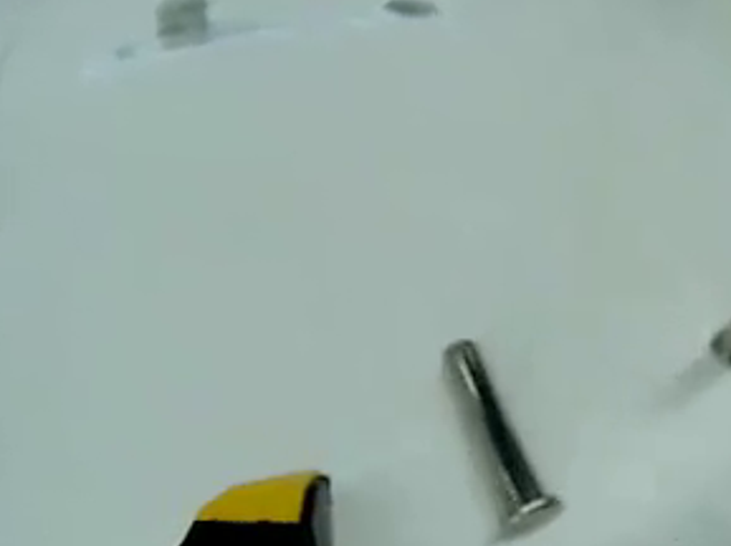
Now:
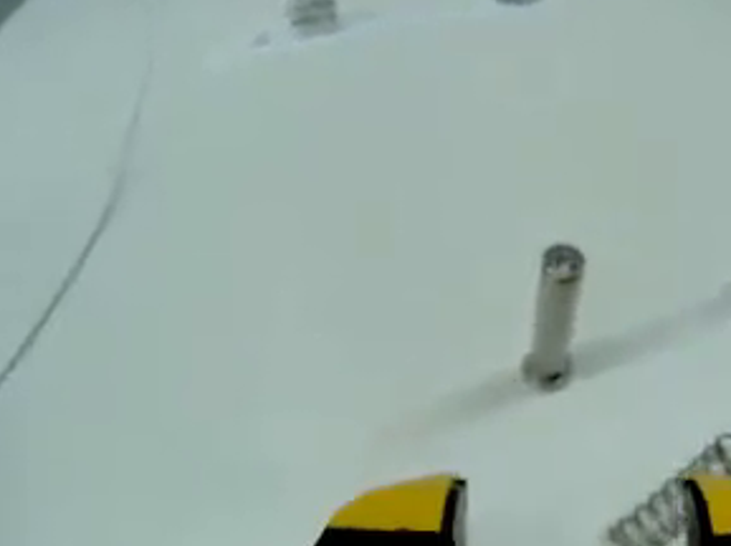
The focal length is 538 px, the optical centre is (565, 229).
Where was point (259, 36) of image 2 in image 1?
[127, 43]
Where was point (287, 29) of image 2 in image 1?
[158, 35]
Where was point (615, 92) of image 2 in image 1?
[527, 124]
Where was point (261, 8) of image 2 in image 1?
[135, 11]
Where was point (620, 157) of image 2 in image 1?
[539, 208]
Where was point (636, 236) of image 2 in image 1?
[565, 311]
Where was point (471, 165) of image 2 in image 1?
[360, 220]
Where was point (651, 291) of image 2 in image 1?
[591, 384]
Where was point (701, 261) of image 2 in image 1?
[645, 339]
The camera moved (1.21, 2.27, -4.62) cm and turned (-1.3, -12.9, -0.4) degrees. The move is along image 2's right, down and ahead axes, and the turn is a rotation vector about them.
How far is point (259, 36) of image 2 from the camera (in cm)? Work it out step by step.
In image 1: (127, 43)
Lens distortion: too large to triangulate
Depth by eye ≈ 35.0 cm
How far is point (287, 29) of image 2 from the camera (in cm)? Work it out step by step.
In image 1: (158, 35)
Lens distortion: too large to triangulate
Depth by eye ≈ 35.8 cm
